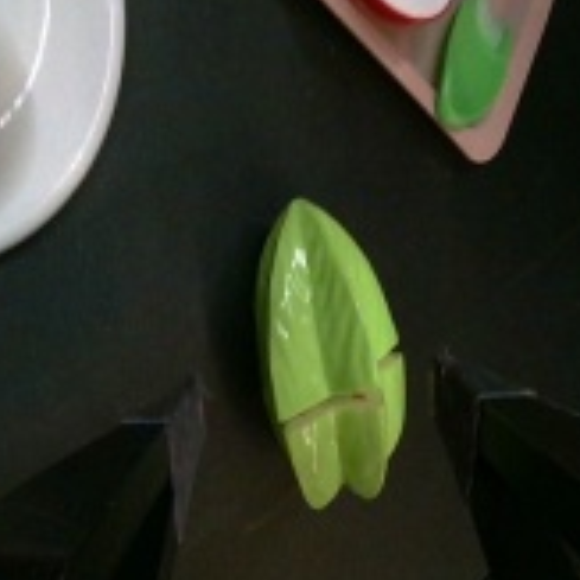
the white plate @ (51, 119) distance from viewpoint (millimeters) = 139
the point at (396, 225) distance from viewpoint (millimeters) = 212
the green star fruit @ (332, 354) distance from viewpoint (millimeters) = 157
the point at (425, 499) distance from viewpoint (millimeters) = 238
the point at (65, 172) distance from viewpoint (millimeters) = 140
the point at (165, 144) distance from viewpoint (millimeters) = 159
